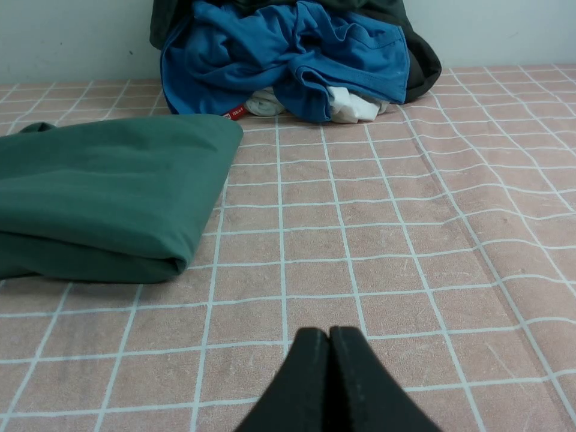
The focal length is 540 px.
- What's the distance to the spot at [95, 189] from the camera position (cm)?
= 39.4
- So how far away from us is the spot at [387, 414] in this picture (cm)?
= 7.9
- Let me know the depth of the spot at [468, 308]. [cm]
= 33.9
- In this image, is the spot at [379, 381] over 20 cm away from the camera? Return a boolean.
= false
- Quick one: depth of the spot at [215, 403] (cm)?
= 28.9
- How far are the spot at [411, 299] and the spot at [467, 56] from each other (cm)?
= 50.2
